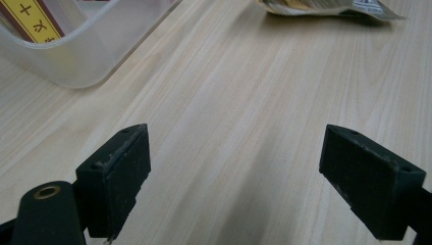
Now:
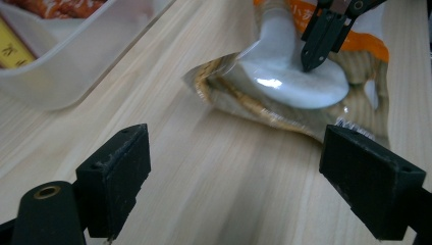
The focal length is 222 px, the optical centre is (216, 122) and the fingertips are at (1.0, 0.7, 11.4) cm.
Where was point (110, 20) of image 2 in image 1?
[135, 1]
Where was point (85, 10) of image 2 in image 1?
out of view
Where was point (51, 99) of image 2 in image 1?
[76, 78]
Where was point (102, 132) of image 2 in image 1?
[125, 112]
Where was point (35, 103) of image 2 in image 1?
[60, 81]
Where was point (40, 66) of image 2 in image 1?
[68, 42]
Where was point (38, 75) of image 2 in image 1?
[65, 51]
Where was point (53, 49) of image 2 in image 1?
[82, 26]
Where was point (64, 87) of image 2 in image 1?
[89, 65]
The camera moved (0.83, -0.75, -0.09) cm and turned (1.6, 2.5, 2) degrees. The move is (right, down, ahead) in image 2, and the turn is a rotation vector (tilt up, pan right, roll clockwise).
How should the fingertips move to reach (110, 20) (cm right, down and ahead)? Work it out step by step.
Match in image 1: (135, 1)
Lens distortion: small
Without the rotation = (135, 1) rotated by (-1.6, -2.5, -2) degrees = (121, 10)
Shift in x = 121 − 110 = 11 px
Pixels from centre = 121 − 216 = -95 px
Depth = (focal length × move right − pixels from centre × move ahead) ÷ shift = (222 × 0.83 − (-95) × (-0.09)) ÷ 11 = (184.26 − 8.55) ÷ 11 = 175.71 ÷ 11 = 16.0 cm
Right of the camera = (x − centre x) × depth ÷ focal length = (110 − 216) × 16.0 ÷ 222 = -7.6 cm
Down from the camera = (y − centre y) × depth ÷ focal length = (20 − 122) × 16.0 ÷ 222 = -7.4 cm
Offset = (right, down, depth) − fingertips = (-7.6, -7.4, 16.0) − (1.0, 0.7, 11.4) = (-8.6, -8.1, 4.6) cm
Would the fingertips close on that exact spot? no
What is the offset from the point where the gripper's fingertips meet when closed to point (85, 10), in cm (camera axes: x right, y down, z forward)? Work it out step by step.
Match in image 1: out of view, so can't triangulate
Estimated depth ≈ 21.0 cm
Right of the camera ≈ -12.5 cm
Down from the camera ≈ -10.7 cm
Offset = (right, down, depth) − fingertips = (-12.5, -10.7, 21.0) − (1.0, 0.7, 11.4) = (-13.5, -11.4, 9.6) cm
Would the fingertips close on that exact spot? no
